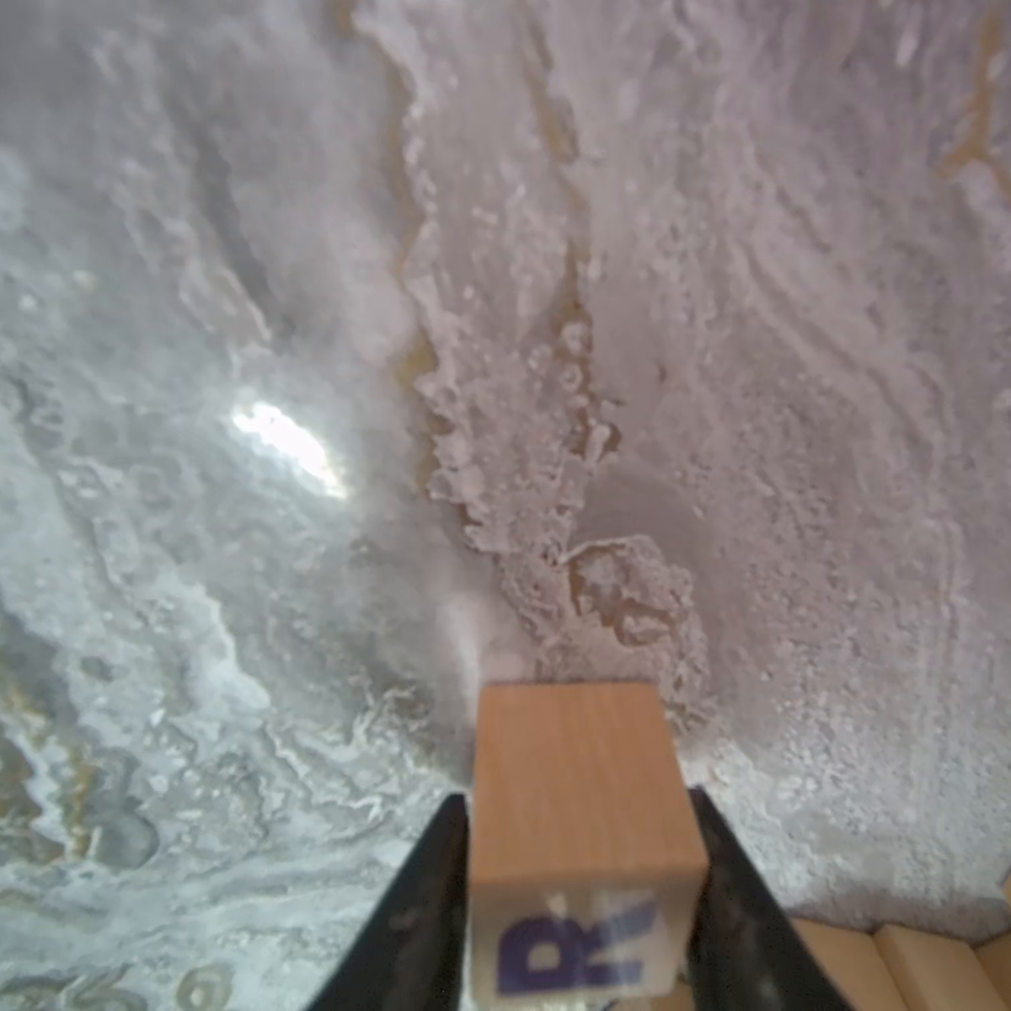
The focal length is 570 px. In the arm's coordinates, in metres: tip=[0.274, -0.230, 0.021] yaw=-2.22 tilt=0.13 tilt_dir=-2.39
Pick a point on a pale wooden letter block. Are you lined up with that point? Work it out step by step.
Pale wooden letter block: pixel (577, 771)
Going straight down, the gripper lands at: (578, 818)
Offset right in the image ~ 0.000 m
Offset up in the image ~ 0.018 m
Image right, in the arm's axes = (cos(yaw), sin(yaw)) = (cos(-2.22), sin(-2.22)) = (-0.605, -0.797)
Image up, in the arm's axes = (-sin(yaw), cos(yaw)) = (0.797, -0.605)
Move = offset right * image right + offset up * image up = 0.000 * (-0.605, -0.797) + 0.018 * (0.797, -0.605) = (0.014, -0.011) m
Goal = tip + move = (0.274, -0.230) + (0.014, -0.011) = (0.288, -0.241) m
Distance to move = sqrt(0.014**2 + (-0.011)**2) = 0.018 m
Lined up (within 0.02 m)? 0.018 < 0.02, so yes
